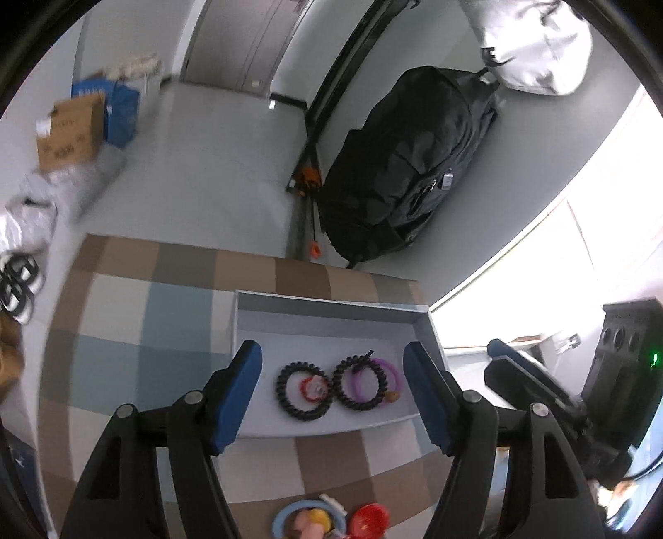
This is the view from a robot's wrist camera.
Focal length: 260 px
Question: From this vantage point, how far off is the grey open box @ column 332, row 309?
Options: 108 mm | 58 mm | 384 mm | 204 mm
Answer: 204 mm

Question: Is it the case that the small red clip @ column 315, row 388 lies farther from the camera than the black backpack @ column 414, row 166?
Options: Yes | No
Answer: No

Question: Let me know the depth of the spot at pixel column 141, row 387.
Options: 143 mm | 79 mm
Answer: 143 mm

